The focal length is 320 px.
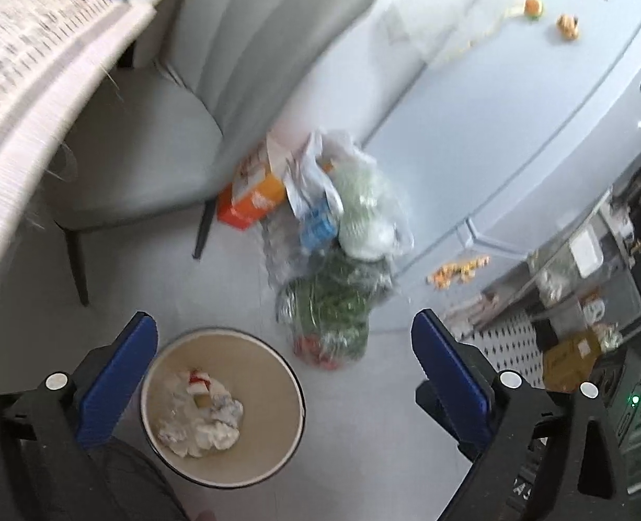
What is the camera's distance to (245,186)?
3.229 ft

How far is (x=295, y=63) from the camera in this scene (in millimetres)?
419

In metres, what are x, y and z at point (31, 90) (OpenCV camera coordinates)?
(-0.190, -0.108, 0.124)

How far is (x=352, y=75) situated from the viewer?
0.863m

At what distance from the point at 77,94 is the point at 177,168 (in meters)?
0.406

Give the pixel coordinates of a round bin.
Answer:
(277, 448)

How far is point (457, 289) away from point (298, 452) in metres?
0.707

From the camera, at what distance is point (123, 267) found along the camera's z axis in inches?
31.46

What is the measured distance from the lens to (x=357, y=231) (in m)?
0.817

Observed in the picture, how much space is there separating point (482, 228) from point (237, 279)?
28.79 inches

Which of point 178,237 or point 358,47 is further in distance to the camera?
point 178,237

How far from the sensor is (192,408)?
0.555 meters

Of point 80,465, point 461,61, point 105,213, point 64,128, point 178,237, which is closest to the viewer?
point 80,465

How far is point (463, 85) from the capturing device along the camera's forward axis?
0.713 metres

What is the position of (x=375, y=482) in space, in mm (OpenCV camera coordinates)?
(211, 767, 904)

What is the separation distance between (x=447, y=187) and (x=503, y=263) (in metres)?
0.376

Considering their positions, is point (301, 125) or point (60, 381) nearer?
point (60, 381)

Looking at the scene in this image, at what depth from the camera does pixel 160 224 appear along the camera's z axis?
36.28 inches
